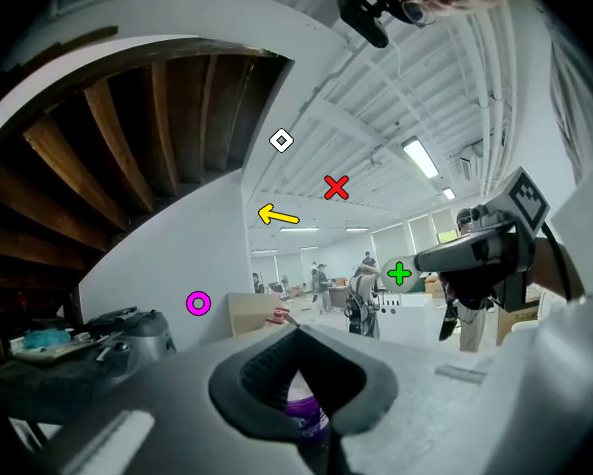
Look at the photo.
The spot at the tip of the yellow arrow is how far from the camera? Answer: ~10.8 feet
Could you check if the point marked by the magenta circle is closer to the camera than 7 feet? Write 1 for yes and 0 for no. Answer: 1
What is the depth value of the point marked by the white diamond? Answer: ~4.1 feet
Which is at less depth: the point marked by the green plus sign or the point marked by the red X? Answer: the point marked by the green plus sign
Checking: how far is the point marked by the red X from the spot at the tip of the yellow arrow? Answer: ~5.4 feet
